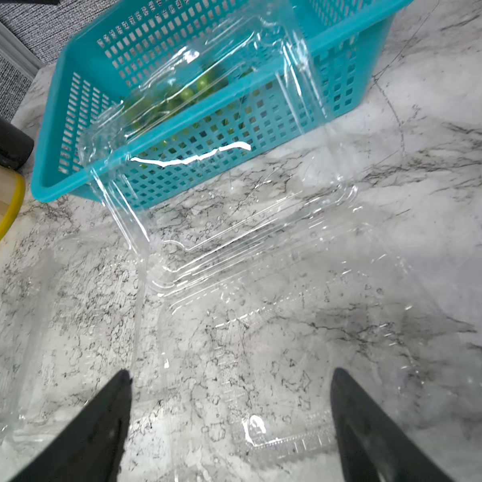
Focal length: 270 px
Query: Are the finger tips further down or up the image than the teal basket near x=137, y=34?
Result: Down.
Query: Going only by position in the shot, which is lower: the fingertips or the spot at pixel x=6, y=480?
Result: The spot at pixel x=6, y=480.
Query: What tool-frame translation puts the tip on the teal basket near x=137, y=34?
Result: Left: 5.0 inches, up: 5.9 inches, forward: 14.6 inches.
